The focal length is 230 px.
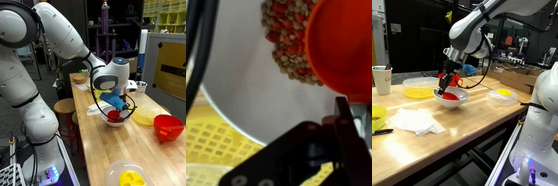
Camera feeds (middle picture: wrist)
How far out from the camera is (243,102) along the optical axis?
0.158 m

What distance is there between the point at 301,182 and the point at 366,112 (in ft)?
0.219

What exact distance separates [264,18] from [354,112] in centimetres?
9.1

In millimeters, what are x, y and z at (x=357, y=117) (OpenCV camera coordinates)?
(55, 17, 156)

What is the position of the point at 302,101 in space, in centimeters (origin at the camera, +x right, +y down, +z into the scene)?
(1.9, 0.7, 18.9)

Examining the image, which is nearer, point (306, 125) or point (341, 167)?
point (341, 167)

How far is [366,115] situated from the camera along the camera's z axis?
150 millimetres

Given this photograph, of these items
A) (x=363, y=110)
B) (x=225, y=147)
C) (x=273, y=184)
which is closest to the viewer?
(x=273, y=184)

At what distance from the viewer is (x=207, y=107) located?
230 mm

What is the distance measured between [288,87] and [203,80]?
7.3 centimetres

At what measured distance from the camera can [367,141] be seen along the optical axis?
14.1 centimetres

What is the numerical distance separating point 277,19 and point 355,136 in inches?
3.93

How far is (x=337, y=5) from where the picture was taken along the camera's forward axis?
0.162 m

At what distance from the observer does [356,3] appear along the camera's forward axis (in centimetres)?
16.0

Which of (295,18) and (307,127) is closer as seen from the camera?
(307,127)

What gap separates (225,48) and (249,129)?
54mm

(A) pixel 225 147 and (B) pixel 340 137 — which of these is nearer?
(B) pixel 340 137

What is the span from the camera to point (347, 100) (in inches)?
6.16

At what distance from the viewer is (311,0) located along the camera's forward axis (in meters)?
0.152

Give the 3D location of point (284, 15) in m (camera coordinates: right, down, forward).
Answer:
(0.004, -0.054, 0.160)

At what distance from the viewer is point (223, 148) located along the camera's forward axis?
0.250 m

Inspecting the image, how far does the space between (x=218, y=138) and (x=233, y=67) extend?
112 mm

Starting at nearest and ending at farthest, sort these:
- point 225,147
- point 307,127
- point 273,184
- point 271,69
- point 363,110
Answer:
point 273,184
point 307,127
point 363,110
point 271,69
point 225,147
